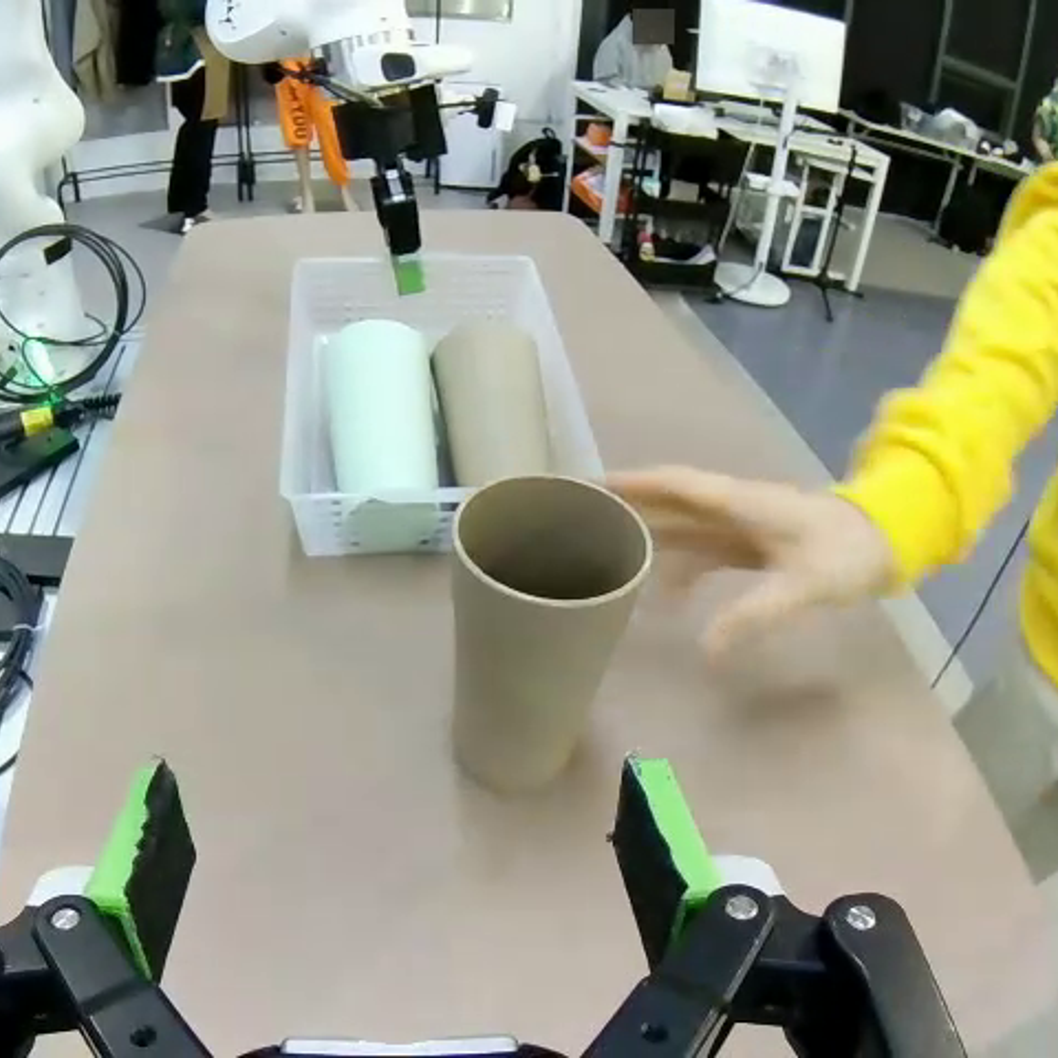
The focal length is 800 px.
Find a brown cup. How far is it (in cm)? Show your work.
Location: (552, 549)
Edge pixels: (455, 631), (618, 637)
Span in pixels = √((618 − 455)² + (637 − 631)²) = 163 px
Real span ≈ 7.3 cm
Depth = focal length × real span / span in pixels = 800 × 7.3 / 163 = 35.8 cm
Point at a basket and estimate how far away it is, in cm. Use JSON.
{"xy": [336, 292], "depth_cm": 68.5}
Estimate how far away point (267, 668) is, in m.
0.487
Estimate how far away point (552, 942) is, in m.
0.360
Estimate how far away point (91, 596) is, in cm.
52.9
